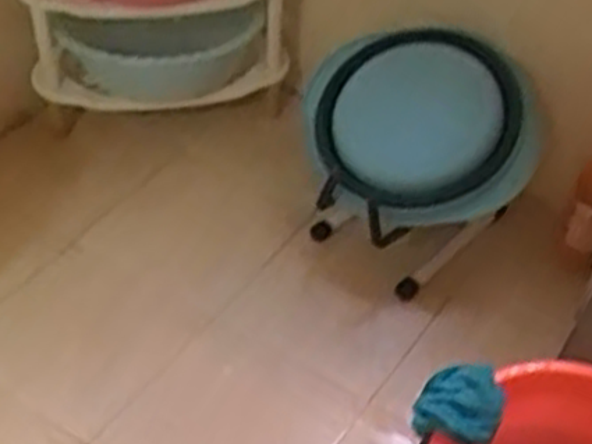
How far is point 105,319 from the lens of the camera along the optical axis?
163.3 centimetres

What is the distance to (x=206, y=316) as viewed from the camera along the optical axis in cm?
165.8

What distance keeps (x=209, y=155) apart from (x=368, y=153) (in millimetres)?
303

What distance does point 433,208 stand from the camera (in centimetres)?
161.2

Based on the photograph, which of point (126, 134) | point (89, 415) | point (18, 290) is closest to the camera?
point (89, 415)

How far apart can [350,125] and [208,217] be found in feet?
0.969

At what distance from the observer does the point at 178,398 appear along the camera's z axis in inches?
60.39

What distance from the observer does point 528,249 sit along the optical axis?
1762 millimetres

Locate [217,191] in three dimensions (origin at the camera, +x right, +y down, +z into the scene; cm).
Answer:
(-13.7, -5.3, 179.4)

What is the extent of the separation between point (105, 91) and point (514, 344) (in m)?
0.838

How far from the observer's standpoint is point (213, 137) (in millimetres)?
1832

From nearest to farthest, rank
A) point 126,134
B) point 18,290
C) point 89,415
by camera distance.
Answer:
point 89,415
point 18,290
point 126,134

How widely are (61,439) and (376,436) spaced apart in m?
0.475

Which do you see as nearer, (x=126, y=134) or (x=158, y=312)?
(x=158, y=312)

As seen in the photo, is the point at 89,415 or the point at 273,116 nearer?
the point at 89,415

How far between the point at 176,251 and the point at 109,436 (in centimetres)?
37.6

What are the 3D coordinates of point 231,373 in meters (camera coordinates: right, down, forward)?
(-0.101, 0.240, 1.586)

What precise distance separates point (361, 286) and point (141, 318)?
14.40 inches

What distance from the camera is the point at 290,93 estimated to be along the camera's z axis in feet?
6.573

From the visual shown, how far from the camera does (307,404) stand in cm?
154.4

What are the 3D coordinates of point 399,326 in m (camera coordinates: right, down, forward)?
(0.169, 0.171, 1.641)

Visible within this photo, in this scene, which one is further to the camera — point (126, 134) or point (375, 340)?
point (126, 134)

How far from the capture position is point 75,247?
169.7 centimetres
